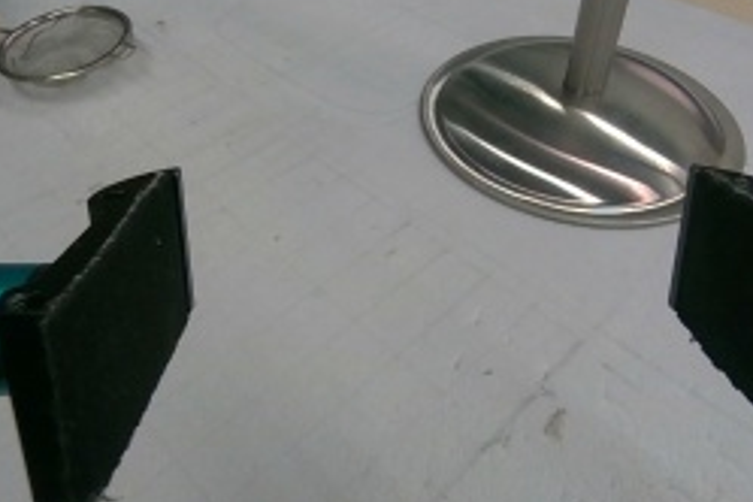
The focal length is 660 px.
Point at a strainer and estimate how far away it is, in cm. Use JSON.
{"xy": [65, 43], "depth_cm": 37.0}
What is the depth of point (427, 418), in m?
0.200
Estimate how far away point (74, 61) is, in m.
0.356
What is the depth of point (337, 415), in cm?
20.1
